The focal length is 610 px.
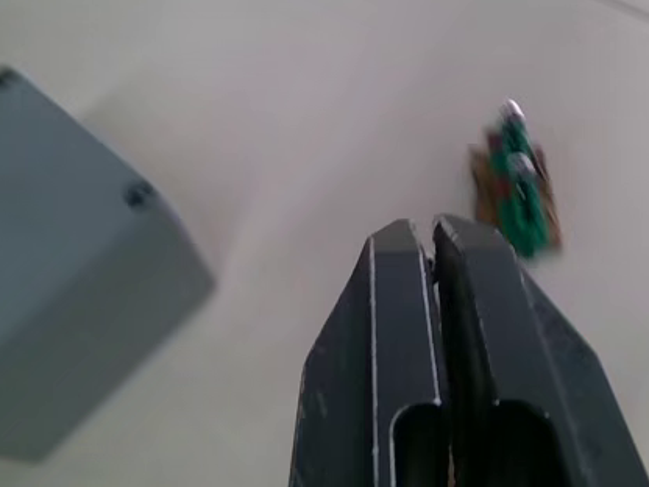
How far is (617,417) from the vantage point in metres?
0.061

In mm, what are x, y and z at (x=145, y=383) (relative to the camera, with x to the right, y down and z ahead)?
(-53, 41, 190)

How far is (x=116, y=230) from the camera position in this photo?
143 millimetres

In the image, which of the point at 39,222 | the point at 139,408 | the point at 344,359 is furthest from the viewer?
the point at 139,408

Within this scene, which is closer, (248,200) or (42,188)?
(42,188)

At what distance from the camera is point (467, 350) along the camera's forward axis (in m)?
0.067

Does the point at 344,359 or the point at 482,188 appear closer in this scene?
the point at 344,359

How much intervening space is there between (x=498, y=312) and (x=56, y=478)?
159 mm

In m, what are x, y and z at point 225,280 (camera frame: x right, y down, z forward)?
(-0.031, 0.012, 0.200)

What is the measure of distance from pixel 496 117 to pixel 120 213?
0.427ft

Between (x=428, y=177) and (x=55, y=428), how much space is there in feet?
0.436

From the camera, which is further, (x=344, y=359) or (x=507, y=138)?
(x=507, y=138)

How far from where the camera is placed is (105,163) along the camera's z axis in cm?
14.9

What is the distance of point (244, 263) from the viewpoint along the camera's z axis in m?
0.202

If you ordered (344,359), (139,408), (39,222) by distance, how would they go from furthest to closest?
1. (139,408)
2. (39,222)
3. (344,359)

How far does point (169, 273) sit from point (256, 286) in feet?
0.111

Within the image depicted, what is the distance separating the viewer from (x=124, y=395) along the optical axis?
189mm

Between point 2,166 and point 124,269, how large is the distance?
3.8 centimetres

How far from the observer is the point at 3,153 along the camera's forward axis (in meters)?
0.154

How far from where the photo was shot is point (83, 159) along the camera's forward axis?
15.0 cm

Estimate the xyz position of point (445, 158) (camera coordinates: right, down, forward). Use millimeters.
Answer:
(41, -29, 205)

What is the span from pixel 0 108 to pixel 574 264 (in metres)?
0.164

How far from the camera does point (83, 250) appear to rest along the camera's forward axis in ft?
0.460
